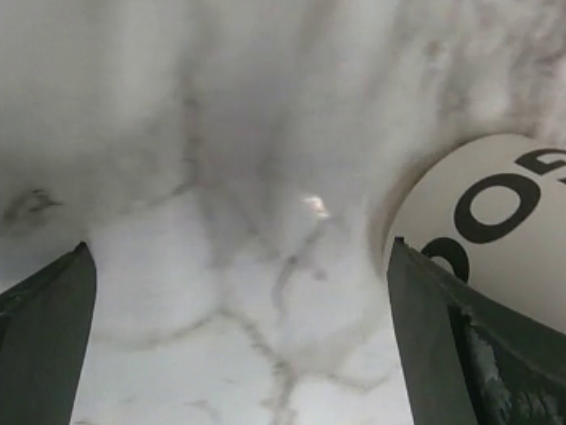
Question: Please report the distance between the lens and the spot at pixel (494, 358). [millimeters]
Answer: 86 mm

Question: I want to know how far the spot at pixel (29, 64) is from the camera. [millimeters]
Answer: 125 mm

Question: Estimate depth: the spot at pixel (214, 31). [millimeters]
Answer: 133 mm

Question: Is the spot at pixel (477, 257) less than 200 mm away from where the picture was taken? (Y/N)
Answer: Y

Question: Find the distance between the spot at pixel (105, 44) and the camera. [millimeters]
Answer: 128 mm

